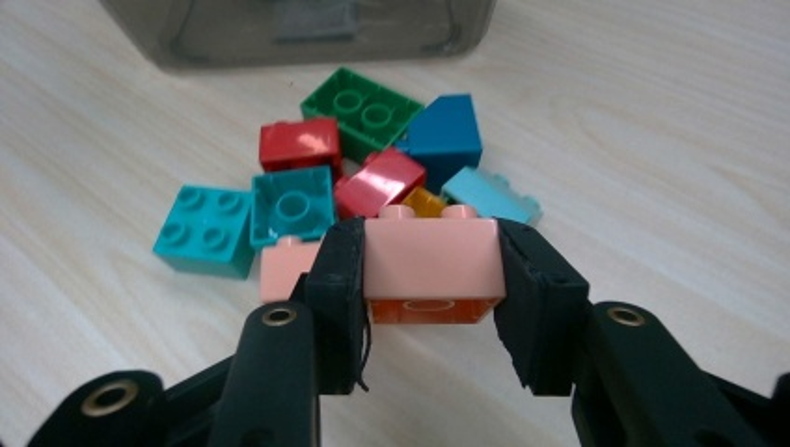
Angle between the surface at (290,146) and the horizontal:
2 deg
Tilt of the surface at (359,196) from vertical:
86 deg
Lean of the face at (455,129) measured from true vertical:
90 deg
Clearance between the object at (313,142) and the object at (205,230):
1 centimeter
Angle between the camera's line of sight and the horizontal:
60 deg
